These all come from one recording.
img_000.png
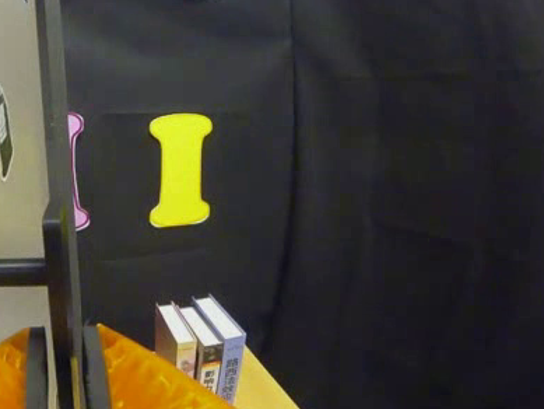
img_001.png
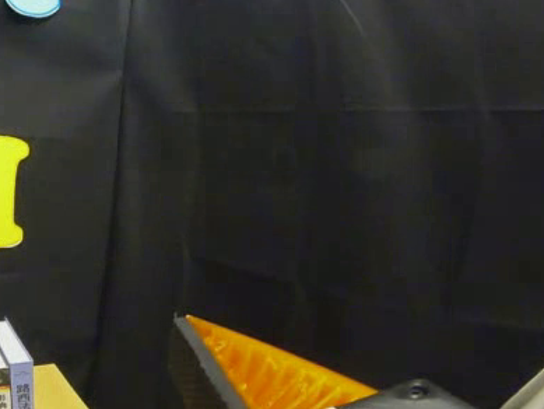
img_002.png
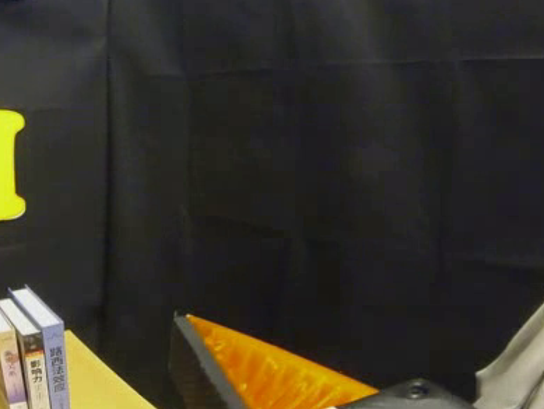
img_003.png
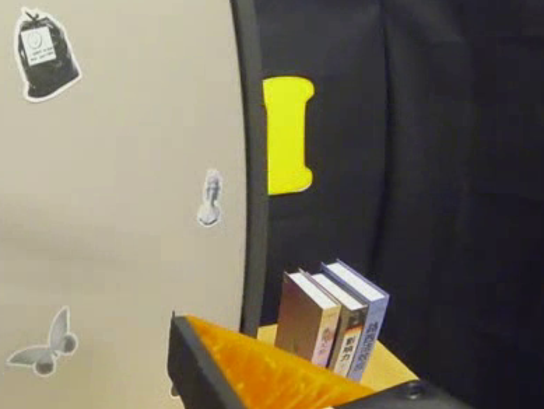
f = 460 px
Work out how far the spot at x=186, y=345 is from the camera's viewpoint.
0.136 m
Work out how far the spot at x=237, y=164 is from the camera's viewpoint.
0.392 m
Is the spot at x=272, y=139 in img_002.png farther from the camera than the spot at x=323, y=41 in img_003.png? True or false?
false
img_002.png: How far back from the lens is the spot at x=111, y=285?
1.232 m
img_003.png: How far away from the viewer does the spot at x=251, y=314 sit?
0.469 m
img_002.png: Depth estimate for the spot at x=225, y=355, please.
0.132 m
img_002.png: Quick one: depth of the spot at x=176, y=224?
1.068 m
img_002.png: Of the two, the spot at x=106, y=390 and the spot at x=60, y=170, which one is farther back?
the spot at x=60, y=170
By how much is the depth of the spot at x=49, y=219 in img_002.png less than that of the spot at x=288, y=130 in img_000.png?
0.163 m
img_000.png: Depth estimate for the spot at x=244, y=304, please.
1.279 m
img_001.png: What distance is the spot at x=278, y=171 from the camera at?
0.835 m
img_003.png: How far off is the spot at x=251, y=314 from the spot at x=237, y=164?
0.186 m
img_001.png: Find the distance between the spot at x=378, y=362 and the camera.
0.719 m
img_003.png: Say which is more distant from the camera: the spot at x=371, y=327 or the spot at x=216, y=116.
the spot at x=371, y=327
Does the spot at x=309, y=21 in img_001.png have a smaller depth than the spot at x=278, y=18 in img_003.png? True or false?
true
